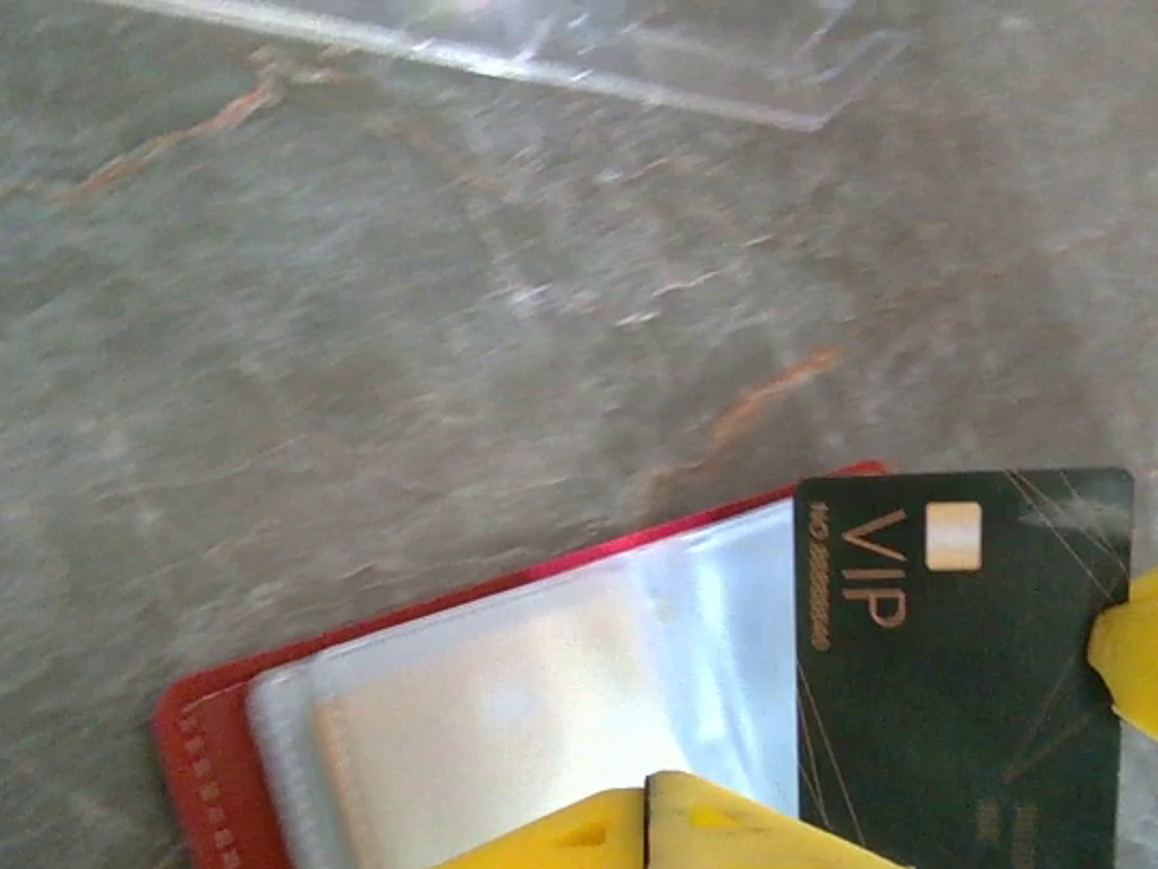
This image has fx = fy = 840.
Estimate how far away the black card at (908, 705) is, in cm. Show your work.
True span: about 5.1 cm
Opposite edges: (799, 705), (1110, 705)
Apparent span = 1110 - 799 = 311 px
Distance from the camera = focal length * true span / apparent span = 840 * 5.1 / 311 = 13.8 cm
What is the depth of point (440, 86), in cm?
15.3
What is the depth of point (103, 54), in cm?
11.7
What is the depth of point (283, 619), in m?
0.117
